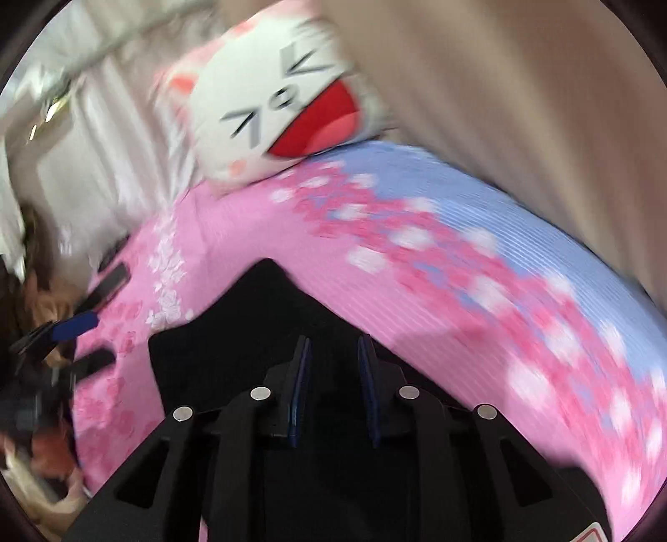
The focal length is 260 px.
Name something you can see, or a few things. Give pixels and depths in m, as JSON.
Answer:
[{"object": "pants", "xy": [232, 333], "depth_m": 0.199}]

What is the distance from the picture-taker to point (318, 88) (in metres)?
0.31

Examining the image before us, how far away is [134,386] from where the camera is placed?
0.18 metres

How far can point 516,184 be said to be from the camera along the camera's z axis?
0.744ft

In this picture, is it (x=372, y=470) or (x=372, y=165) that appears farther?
(x=372, y=165)

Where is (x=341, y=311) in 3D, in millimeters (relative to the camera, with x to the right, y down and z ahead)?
(5, 25, 202)

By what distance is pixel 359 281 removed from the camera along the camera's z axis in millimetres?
218

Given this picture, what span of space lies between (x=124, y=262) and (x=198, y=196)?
0.18m

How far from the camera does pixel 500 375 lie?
0.14m

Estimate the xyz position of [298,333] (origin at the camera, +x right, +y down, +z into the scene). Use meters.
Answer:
(-0.028, 0.041, 0.189)

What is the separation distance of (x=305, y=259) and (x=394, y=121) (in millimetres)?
283

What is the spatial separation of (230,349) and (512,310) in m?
0.23

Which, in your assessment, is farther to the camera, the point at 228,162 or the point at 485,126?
the point at 228,162

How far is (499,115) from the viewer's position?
0.17 m

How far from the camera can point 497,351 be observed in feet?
0.50

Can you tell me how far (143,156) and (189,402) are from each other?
0.52 meters

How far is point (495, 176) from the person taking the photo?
25.2 cm

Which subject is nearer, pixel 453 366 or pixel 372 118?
pixel 453 366
